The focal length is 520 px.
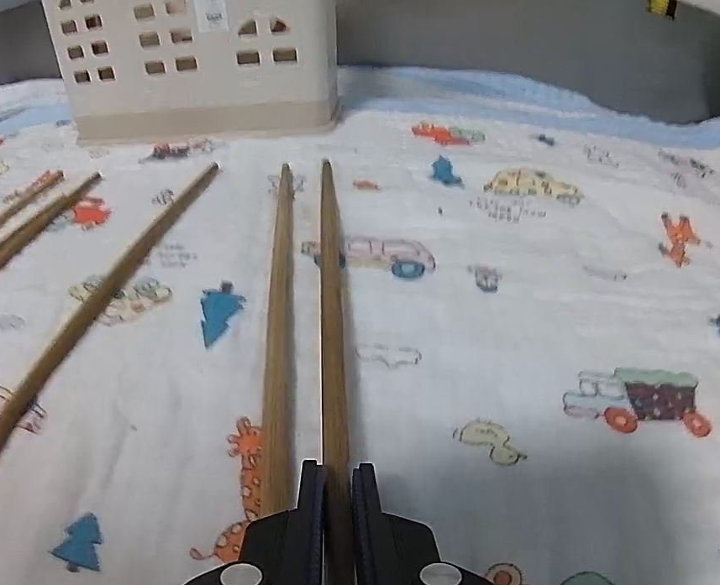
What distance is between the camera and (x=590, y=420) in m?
0.152

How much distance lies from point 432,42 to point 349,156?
17.3 centimetres

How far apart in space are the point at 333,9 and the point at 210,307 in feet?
0.694

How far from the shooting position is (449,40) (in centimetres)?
38.4

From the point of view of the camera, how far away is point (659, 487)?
132 millimetres

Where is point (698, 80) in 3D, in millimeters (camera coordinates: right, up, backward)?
(304, 198, -365)

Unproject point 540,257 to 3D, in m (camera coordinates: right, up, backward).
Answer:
(0.079, 0.017, -0.218)

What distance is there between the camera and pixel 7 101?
390 mm

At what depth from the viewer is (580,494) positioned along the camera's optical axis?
0.132 metres

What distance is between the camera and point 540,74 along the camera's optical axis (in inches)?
15.39

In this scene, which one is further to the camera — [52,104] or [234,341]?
[52,104]

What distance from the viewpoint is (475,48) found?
38.5 cm

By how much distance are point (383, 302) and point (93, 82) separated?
26.2 cm

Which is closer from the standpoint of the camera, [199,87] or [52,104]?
[199,87]

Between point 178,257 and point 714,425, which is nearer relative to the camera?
point 714,425

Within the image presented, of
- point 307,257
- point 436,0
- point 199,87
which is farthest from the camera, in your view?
point 436,0

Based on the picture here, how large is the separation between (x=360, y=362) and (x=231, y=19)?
220 millimetres

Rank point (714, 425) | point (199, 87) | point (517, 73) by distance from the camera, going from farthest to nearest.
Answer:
point (517, 73) → point (199, 87) → point (714, 425)

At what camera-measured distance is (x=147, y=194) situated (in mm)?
263

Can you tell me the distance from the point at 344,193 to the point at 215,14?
13.7cm

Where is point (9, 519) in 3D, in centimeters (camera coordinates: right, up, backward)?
(-10.7, -6.7, -12.0)

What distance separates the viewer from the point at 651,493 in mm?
131
